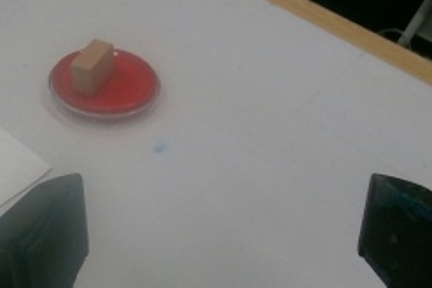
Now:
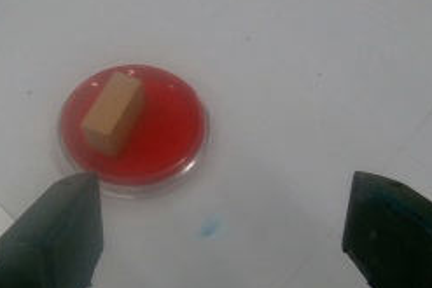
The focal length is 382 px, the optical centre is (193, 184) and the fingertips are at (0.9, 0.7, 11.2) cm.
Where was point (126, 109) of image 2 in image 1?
[102, 57]
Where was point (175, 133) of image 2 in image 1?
[136, 87]
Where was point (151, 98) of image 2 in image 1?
[119, 64]
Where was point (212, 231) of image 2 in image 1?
[163, 148]
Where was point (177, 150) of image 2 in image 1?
[137, 97]
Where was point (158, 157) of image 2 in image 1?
[123, 99]
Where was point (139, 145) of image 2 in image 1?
[109, 91]
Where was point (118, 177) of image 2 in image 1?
[93, 108]
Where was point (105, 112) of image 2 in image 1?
[88, 56]
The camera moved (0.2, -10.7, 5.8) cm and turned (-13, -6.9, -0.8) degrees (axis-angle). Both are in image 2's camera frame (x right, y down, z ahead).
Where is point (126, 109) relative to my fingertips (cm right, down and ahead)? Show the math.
Match in image 1: (102, 57)
Lens distortion: small
With the camera's turn undone = (102, 57) rotated by (13, 6.9, 0.8) degrees = (145, -46)
Disparity in y = -46 - 109 = -155 px
Pixels from centre = -46 - 184 = -230 px
Depth = (focal length × move down - pixels from centre × move ahead) / disparity = (382 × (-10.7) - (-230) × 5.8) / (-155) = (-4087.4 - (-1334)) / (-155) = -2753.4 / (-155) = 17.8 cm
Right of the camera = (x - centre x) × depth / focal length = (126 - 193) × 17.8 / 382 = -3.1 cm
Down from the camera = (y - centre y) × depth / focal length = (109 - 184) × 17.8 / 382 = -3.5 cm
Offset = (right, down, depth) - fingertips = (-3.1, -3.5, 17.8) - (0.9, 0.7, 11.2) = (-4.0, -4.2, 6.6) cm
Between the fingers? no
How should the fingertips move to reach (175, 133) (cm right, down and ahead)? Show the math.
Match in image 1: (136, 87)
Lens distortion: small
With the camera's turn undone = (136, 87) rotated by (13, 6.9, 0.8) degrees = (182, -12)
Disparity in y = -12 - 133 = -145 px
Pixels from centre = -12 - 184 = -196 px
Depth = (focal length × move down - pixels from centre × move ahead) / disparity = (382 × (-10.7) - (-196) × 5.8) / (-145) = (-4087.4 - (-1136.8)) / (-145) = -2950.6 / (-145) = 20.3 cm
Right of the camera = (x - centre x) × depth / focal length = (175 - 193) × 20.3 / 382 = -1.0 cm
Down from the camera = (y - centre y) × depth / focal length = (133 - 184) × 20.3 / 382 = -2.7 cm
Offset = (right, down, depth) - fingertips = (-1.0, -2.7, 20.3) - (0.9, 0.7, 11.2) = (-1.9, -3.4, 9.1) cm
Between the fingers? no
